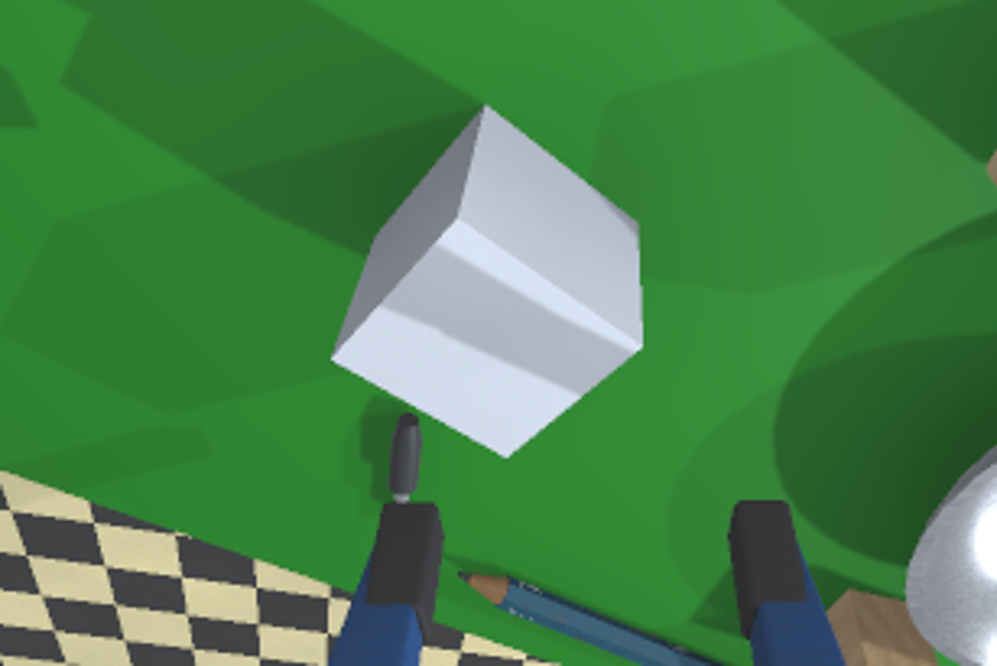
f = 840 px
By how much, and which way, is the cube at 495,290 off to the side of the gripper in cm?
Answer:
1.3 to the left
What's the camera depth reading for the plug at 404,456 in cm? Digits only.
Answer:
18.6
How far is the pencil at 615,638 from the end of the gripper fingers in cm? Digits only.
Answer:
12.0
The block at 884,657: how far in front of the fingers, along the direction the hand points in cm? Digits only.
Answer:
2.6
